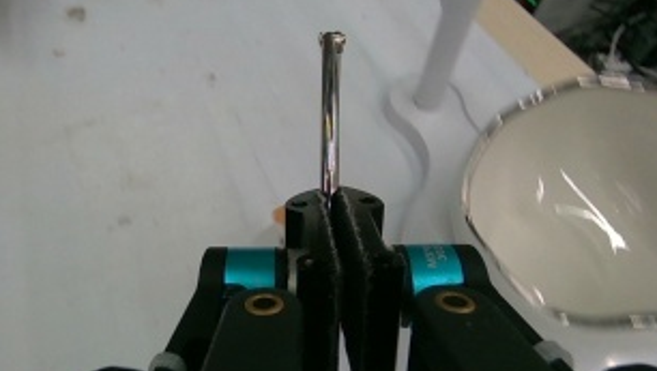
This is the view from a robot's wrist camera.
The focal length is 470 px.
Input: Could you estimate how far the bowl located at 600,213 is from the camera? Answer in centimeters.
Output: Approximately 28.3 cm
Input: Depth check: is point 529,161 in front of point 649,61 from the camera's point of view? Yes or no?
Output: Yes
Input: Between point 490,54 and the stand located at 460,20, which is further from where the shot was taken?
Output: Point 490,54
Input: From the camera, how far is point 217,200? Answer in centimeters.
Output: Approximately 30.5 cm
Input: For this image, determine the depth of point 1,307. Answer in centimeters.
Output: Approximately 24.8 cm
